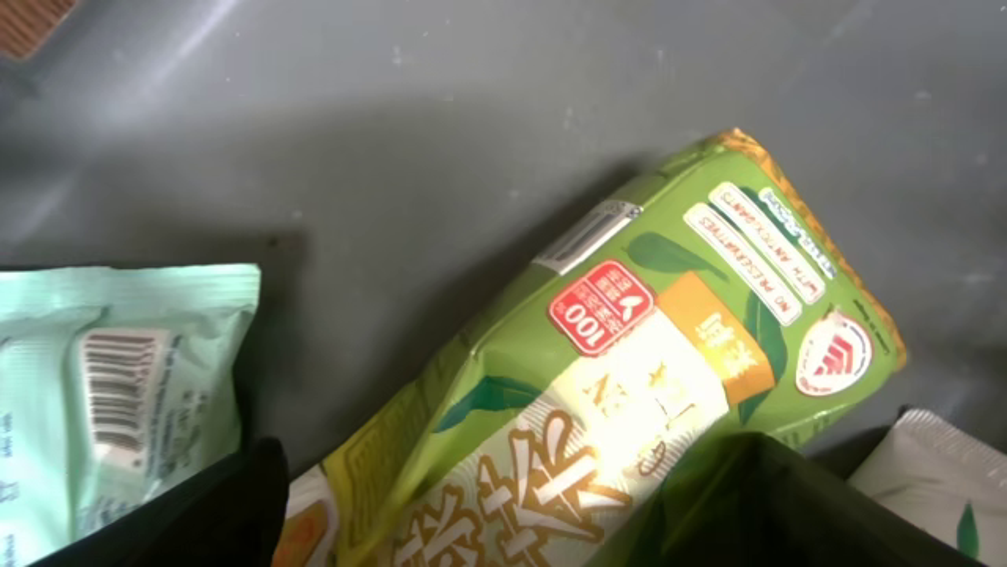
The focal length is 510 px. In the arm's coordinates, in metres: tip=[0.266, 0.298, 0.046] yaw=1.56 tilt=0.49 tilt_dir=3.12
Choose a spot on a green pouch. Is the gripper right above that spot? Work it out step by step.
Green pouch: at (504, 433)
Where the gripper would land: (501, 466)
Offset right in the picture ≈ 0.001 m
Offset up in the picture ≈ 0.009 m
Picture right, in the arm's axes = (cos(yaw), sin(yaw)) = (cos(1.56), sin(1.56)) = (0.011, 1.000)
Picture up, in the arm's axes = (-sin(yaw), cos(yaw)) = (-1.000, 0.011)
Move = offset right × picture right + offset up × picture up = 0.001 × (0.011, 1.000) + 0.009 × (-1.000, 0.011) = (-0.009, 0.001) m
New position = tip + move = (0.266, 0.298) + (-0.009, 0.001) = (0.257, 0.299) m
Distance to move = √((-0.009)² + 0.001²) = 0.009 m
Lined up (within 0.02 m)? 0.009 < 0.02, so yes
